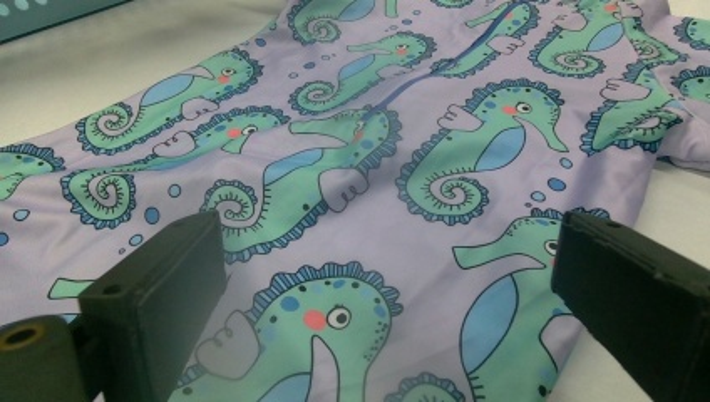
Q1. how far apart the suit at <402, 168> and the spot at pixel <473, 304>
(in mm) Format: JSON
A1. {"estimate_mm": 73}

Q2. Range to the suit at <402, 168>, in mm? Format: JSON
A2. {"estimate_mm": 180}

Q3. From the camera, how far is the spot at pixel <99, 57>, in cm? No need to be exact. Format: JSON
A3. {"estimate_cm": 29}

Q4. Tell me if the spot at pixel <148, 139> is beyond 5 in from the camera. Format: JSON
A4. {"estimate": true}

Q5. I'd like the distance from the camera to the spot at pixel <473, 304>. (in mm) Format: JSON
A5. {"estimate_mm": 135}

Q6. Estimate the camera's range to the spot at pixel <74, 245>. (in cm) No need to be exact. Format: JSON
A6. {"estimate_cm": 17}

